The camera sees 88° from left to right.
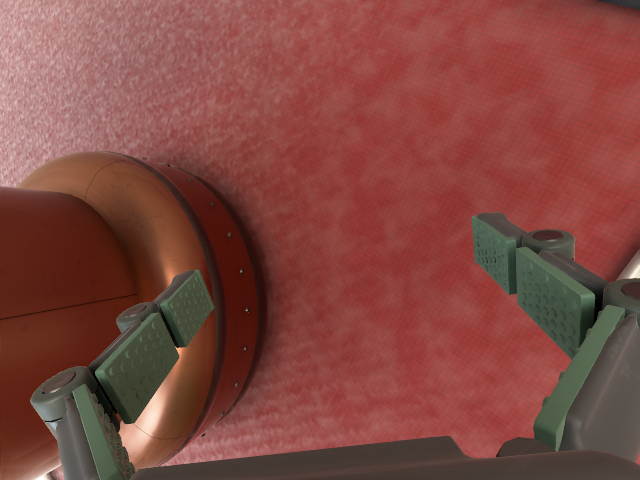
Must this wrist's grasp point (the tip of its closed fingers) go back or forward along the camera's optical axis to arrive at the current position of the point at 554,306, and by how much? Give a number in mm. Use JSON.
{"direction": "back", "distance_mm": 69}

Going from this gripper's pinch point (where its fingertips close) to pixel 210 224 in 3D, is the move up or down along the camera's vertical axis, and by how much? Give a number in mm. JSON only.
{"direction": "up", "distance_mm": 36}

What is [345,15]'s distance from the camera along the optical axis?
50.9 cm

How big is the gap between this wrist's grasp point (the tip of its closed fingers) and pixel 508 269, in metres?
0.078

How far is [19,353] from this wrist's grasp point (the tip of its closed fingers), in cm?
32.4

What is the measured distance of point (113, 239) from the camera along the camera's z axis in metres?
0.425

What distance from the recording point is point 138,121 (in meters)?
0.698

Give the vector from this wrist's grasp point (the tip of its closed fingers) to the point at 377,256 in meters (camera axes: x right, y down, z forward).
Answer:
(0.079, 0.012, 0.325)

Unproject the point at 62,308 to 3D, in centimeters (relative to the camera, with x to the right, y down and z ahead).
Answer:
(-26.4, 7.0, 33.9)

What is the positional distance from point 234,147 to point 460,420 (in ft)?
1.835

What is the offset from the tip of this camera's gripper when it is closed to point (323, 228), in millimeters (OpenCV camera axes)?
(-1, -31, 360)

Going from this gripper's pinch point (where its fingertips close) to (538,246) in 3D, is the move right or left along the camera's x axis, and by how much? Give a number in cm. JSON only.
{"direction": "right", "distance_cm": 6.9}

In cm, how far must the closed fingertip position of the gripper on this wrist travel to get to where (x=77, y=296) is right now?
32.9

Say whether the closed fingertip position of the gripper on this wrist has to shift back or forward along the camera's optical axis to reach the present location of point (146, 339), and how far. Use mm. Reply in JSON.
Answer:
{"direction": "back", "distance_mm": 42}

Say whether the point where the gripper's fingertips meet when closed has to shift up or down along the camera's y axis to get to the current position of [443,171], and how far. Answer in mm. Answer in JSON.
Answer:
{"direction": "up", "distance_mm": 107}

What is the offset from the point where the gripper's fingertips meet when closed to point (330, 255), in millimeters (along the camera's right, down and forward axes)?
(10, 12, 356)

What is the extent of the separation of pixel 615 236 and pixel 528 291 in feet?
1.241

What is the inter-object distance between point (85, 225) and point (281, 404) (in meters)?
0.407

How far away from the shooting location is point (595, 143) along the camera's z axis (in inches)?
15.25

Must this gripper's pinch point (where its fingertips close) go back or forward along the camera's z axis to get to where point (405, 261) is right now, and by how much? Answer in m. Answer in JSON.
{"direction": "forward", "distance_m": 0.309}
